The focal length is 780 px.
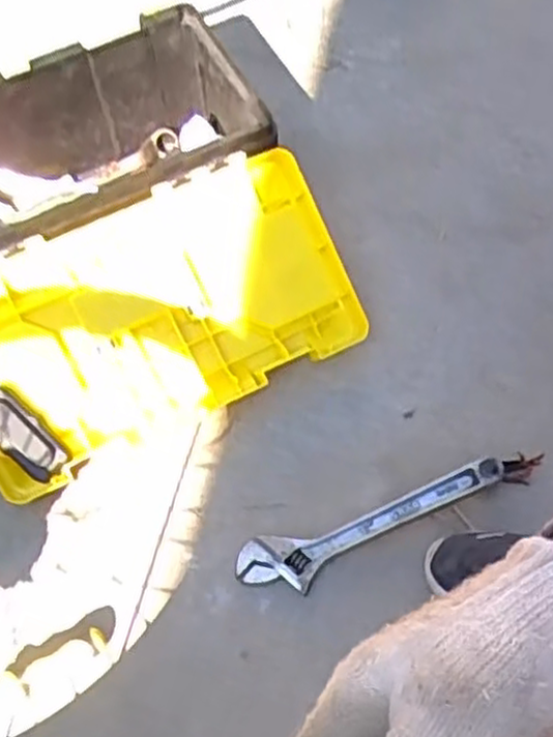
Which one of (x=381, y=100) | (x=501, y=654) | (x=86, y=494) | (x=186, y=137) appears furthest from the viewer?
(x=381, y=100)

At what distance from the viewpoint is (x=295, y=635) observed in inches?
29.65

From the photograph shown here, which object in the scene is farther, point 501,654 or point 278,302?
point 278,302

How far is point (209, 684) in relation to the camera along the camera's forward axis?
2.440 ft

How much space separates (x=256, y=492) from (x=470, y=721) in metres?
0.632

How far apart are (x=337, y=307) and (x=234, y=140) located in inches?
8.11

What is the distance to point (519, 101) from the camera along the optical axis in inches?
45.77

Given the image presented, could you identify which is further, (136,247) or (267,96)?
(267,96)

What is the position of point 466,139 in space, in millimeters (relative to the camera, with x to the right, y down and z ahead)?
(257, -298, 1110)

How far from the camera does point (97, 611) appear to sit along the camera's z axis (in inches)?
31.22

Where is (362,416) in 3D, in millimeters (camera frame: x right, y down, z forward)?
(100, 57, 896)

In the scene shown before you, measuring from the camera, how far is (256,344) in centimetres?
92.0

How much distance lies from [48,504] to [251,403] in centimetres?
24.9

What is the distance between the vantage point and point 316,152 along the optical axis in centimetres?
108.5

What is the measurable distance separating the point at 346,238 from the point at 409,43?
380mm

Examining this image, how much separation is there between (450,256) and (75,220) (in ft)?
1.499

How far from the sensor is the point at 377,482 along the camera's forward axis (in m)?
0.863

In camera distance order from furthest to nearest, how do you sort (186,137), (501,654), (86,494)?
1. (186,137)
2. (86,494)
3. (501,654)

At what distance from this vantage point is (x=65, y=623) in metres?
0.790

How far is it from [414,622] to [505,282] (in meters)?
0.812

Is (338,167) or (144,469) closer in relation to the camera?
(144,469)

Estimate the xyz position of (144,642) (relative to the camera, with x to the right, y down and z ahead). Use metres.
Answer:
(-0.136, 0.279, 0.771)

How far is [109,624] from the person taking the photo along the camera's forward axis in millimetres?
785
